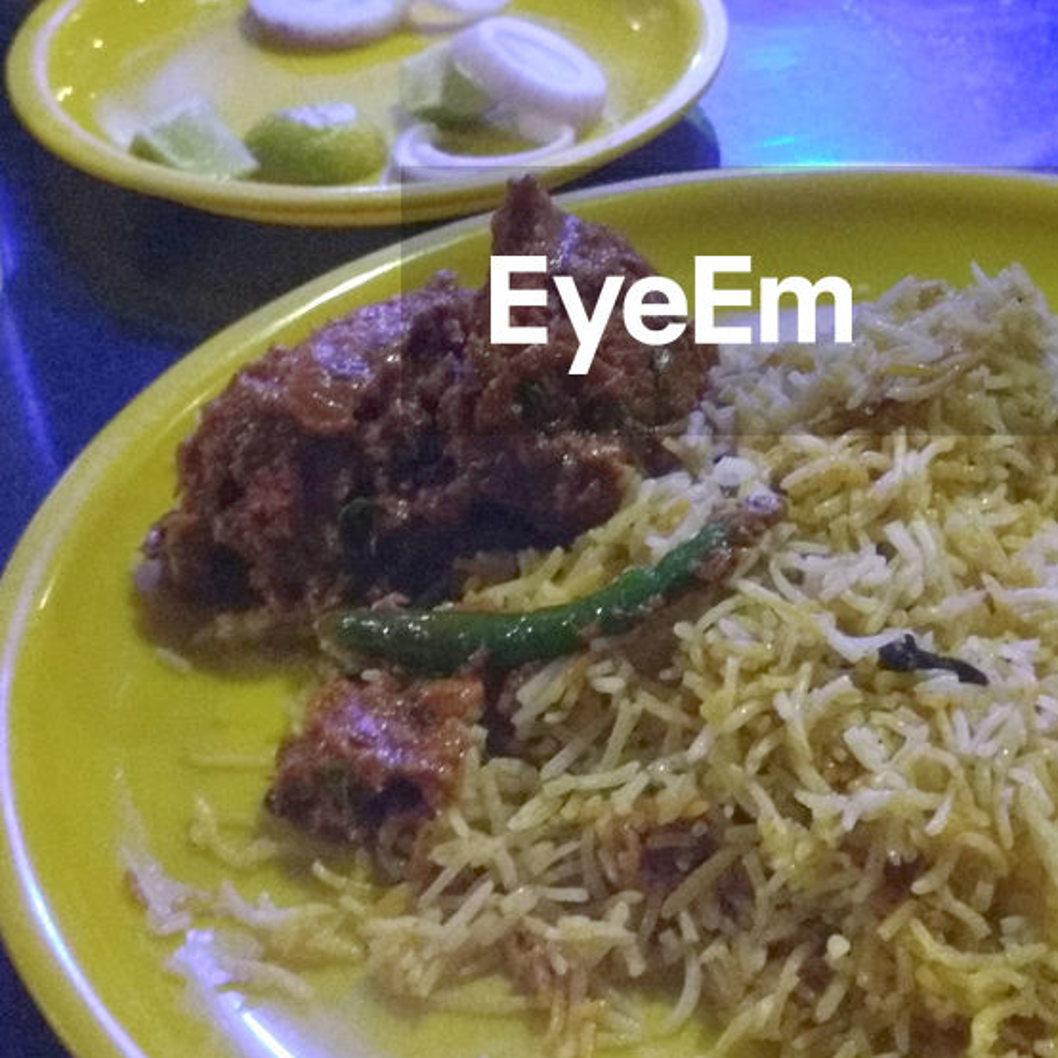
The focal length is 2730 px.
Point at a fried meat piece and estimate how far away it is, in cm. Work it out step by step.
Location: (415, 440)
Opposite edges: (151, 568), (699, 346)
Size in pixels = √((699 - 151)² + (568 - 346)²) = 591 px
Actual size ≈ 9.8 cm
Distance from the camera = focal length · actual size / size in pixels = 2730 · 9.8 / 591 = 45.3 cm
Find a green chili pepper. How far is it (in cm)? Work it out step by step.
Location: (518, 629)
Opposite edges: (337, 657), (728, 545)
Size in pixels = √((728 - 337)² + (657 - 545)²) = 407 px
Actual size ≈ 6.5 cm
Distance from the camera = focal length · actual size / size in pixels = 2730 · 6.5 / 407 = 43.6 cm
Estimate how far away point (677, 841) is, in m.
0.42
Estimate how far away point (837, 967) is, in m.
0.40
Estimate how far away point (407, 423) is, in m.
0.46
